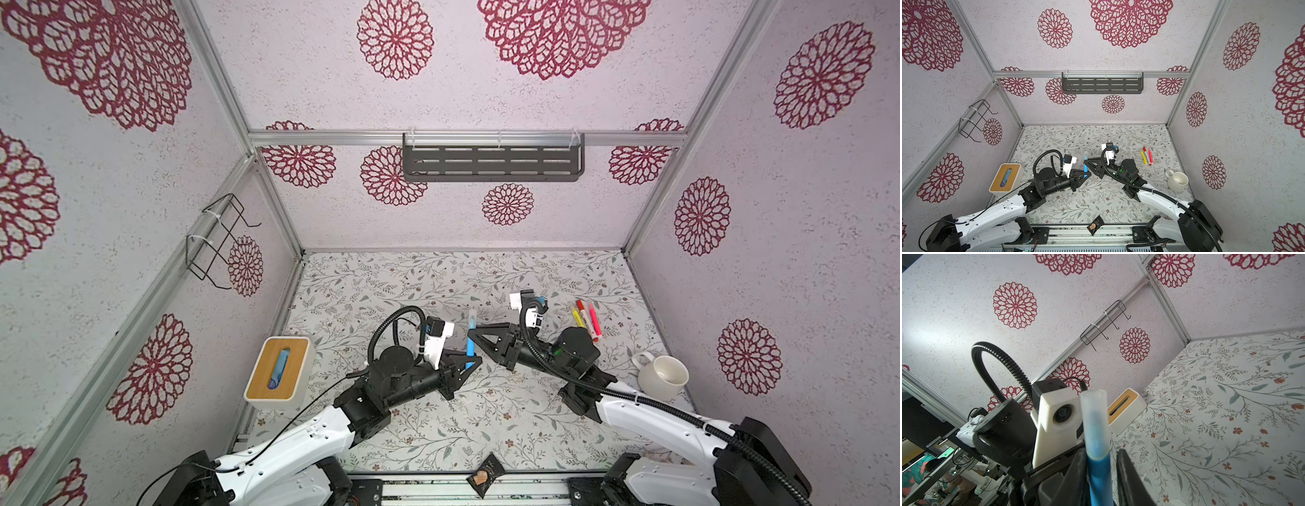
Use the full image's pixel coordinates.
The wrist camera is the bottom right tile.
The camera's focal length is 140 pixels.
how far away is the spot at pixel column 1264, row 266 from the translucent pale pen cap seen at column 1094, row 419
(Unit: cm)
61.3 centimetres
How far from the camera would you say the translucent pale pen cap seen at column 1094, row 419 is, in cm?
8.0 centimetres
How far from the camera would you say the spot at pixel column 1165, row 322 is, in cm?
75.0 centimetres
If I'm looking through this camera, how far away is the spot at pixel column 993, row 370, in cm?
60.0 centimetres
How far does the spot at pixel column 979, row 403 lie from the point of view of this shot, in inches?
23.9 inches
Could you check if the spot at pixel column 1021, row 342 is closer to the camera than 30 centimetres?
no
